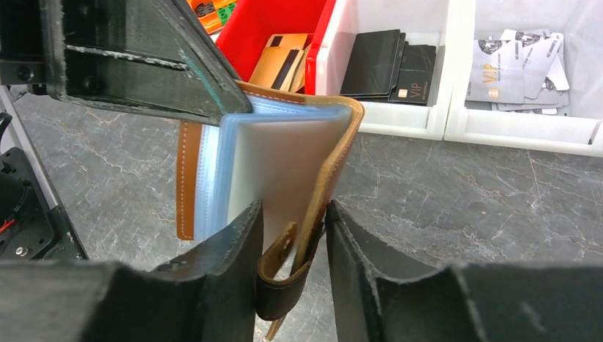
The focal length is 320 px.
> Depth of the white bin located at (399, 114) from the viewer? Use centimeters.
28.8
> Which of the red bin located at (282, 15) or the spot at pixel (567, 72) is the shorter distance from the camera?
spot at pixel (567, 72)
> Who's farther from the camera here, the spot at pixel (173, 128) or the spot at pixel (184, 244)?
spot at pixel (173, 128)
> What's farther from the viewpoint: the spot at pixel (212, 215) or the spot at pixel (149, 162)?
spot at pixel (149, 162)
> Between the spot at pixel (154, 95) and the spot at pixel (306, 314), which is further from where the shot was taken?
spot at pixel (306, 314)
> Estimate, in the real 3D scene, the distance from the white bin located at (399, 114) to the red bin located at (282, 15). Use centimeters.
22.6
